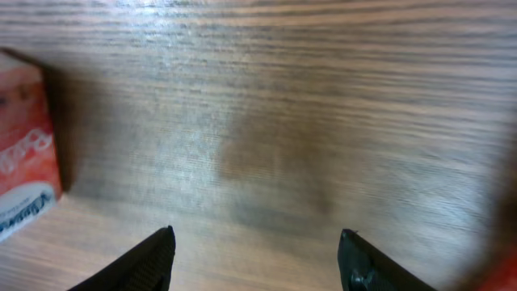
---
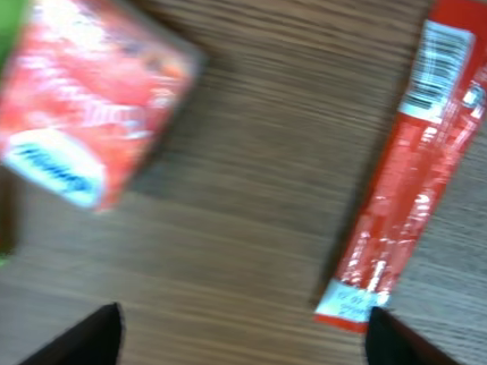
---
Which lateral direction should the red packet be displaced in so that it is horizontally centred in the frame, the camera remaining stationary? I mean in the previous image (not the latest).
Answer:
Right.
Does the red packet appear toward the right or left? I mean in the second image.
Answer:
Left.
